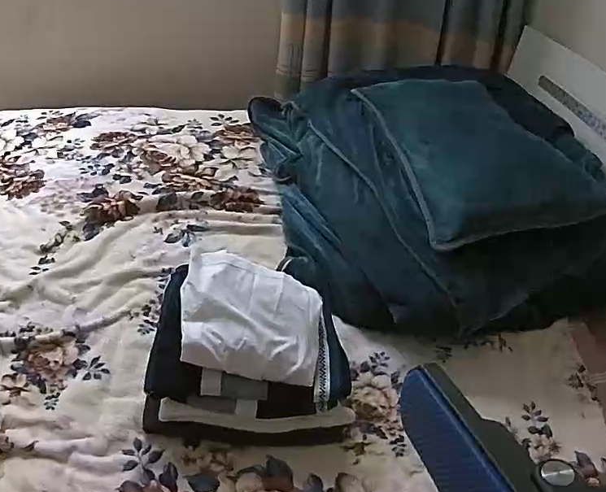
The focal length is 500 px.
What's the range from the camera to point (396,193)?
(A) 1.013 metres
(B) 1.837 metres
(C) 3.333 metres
A
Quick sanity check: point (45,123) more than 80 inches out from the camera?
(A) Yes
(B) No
B
